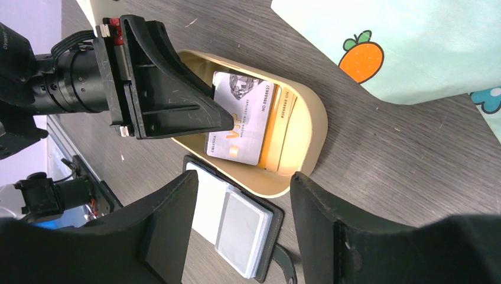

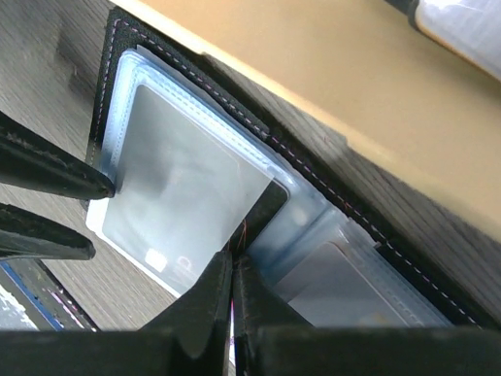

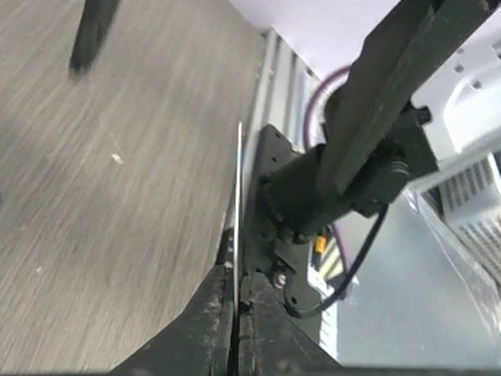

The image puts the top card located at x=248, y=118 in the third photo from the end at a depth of 24.8 cm.
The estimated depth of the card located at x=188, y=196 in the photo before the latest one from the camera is 13.9 cm.
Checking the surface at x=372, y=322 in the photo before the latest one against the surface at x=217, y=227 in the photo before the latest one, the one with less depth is the surface at x=372, y=322 in the photo before the latest one.
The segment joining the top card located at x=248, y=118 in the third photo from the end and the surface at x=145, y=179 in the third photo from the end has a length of 27.0 cm.
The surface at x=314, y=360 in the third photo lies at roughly 8.4 cm from the camera.
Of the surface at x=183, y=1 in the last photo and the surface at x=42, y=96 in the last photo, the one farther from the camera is the surface at x=183, y=1 in the last photo.
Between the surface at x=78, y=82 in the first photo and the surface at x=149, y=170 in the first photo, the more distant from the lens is the surface at x=149, y=170 in the first photo.
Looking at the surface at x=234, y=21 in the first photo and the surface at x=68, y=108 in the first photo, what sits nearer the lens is the surface at x=68, y=108 in the first photo.
